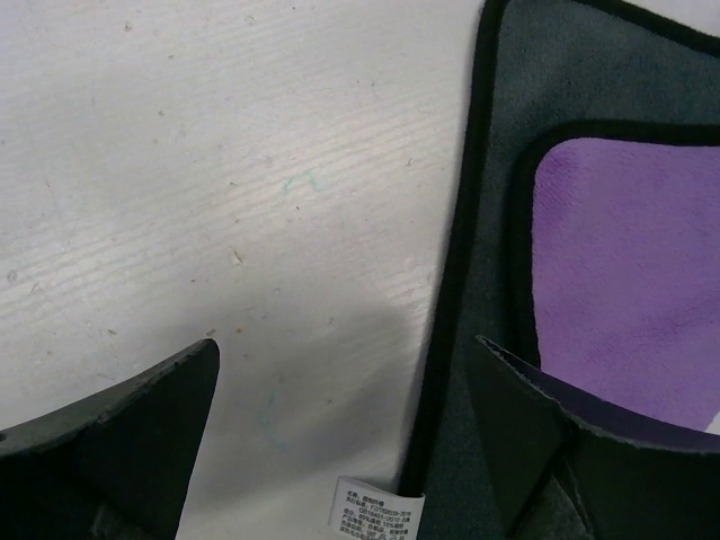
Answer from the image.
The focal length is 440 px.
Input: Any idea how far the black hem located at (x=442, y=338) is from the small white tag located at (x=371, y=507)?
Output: 7.4 cm.
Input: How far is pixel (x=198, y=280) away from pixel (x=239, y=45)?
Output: 8.8 cm.
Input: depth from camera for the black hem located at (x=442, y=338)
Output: 18.0 cm.
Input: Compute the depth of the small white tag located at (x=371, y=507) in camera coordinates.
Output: 17.5 cm.
